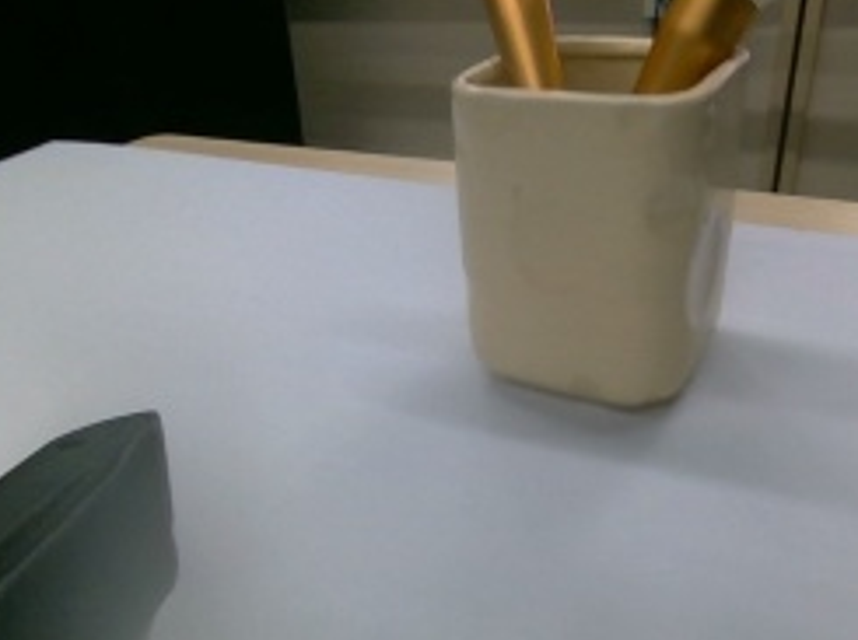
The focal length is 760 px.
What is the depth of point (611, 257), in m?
0.231
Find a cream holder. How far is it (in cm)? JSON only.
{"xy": [597, 215], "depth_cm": 22.6}
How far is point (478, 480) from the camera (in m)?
0.246
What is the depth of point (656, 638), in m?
0.192
